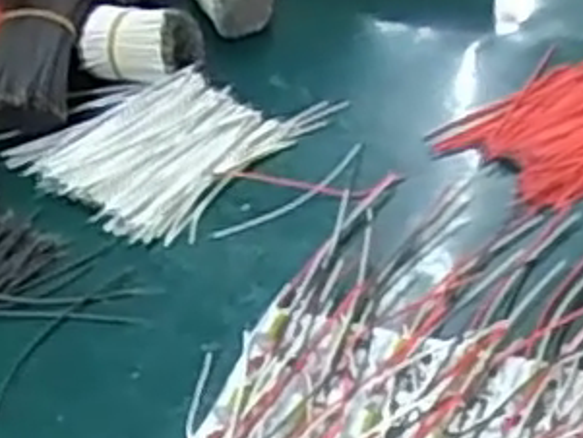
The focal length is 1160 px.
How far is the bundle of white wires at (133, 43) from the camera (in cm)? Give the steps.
Endpoints: (77, 42), (204, 46)
True size ~ 5.7 cm
Size in the image = sqrt((204 - 77)**2 + (46 - 42)**2) = 127 px
Distance = focal length * true size / size in the image = 1160 * 5.7 / 127 = 52.1 cm
